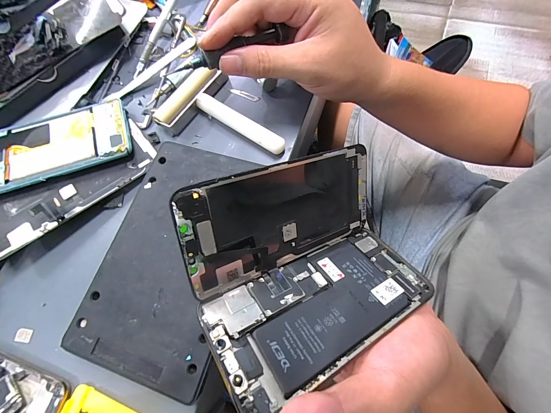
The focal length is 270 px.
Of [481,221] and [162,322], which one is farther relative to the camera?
[481,221]

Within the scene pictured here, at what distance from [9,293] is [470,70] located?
1.472 m

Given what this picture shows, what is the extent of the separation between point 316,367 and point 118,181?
21.8 centimetres

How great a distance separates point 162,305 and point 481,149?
1.242 ft

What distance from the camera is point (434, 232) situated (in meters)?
0.420

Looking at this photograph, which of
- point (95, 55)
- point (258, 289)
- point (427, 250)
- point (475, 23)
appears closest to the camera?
point (258, 289)

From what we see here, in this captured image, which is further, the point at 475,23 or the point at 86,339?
the point at 475,23

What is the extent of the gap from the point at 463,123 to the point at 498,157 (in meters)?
0.089

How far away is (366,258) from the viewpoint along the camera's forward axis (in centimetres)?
21.1

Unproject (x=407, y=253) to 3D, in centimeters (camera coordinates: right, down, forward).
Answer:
(21.5, 7.7, 43.6)

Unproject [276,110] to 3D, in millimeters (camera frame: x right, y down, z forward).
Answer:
(1, -94, 262)

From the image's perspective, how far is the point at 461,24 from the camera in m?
1.176

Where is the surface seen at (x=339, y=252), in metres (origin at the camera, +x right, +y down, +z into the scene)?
(0.051, 0.036, 0.212)

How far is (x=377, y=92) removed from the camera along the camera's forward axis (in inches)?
9.37

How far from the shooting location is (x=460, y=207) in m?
0.415

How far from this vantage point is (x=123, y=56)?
0.986 ft

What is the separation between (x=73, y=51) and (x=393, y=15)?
1.421 metres

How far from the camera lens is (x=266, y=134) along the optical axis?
0.240 metres

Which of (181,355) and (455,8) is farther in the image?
(455,8)

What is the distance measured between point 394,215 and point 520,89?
227mm

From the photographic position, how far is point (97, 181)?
0.792 feet

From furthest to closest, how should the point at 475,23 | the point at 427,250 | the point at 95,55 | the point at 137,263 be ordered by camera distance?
the point at 475,23
the point at 427,250
the point at 95,55
the point at 137,263

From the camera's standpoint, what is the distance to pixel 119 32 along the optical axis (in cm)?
28.8
